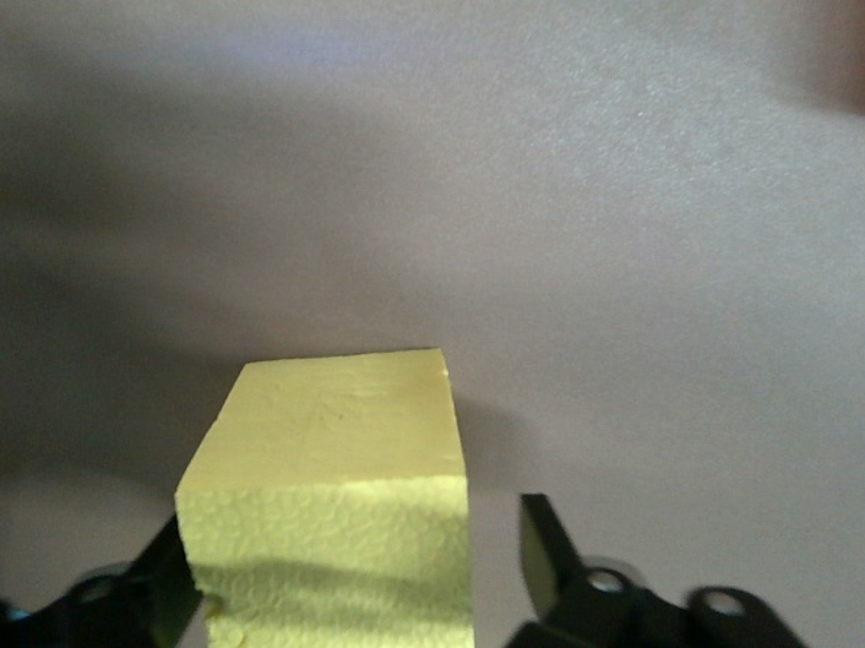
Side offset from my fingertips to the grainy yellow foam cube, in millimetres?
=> left by 6
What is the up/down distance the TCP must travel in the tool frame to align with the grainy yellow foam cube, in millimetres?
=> up by 30
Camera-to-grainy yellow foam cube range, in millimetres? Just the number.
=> 110
